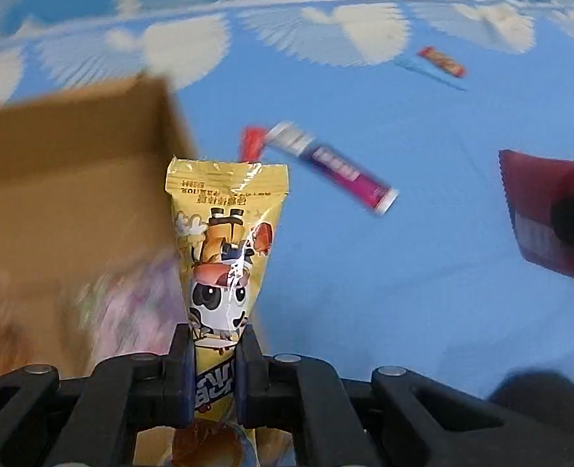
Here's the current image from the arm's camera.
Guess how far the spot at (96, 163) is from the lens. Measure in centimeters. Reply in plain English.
The spot at (96, 163) appears at a camera distance of 46.3 cm.
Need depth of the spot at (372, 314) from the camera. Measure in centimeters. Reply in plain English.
From the lens, the spot at (372, 314) is about 44.6 cm away.
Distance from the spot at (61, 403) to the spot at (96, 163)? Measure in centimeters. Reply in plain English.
The spot at (61, 403) lies at a distance from the spot at (96, 163) of about 42.1 cm.
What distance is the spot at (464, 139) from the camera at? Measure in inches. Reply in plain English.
The estimated depth of the spot at (464, 139) from the camera is 23.1 in.
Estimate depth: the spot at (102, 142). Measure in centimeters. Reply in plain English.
The spot at (102, 142) lies at roughly 44.5 cm from the camera.
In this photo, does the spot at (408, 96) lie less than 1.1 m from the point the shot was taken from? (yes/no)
Yes
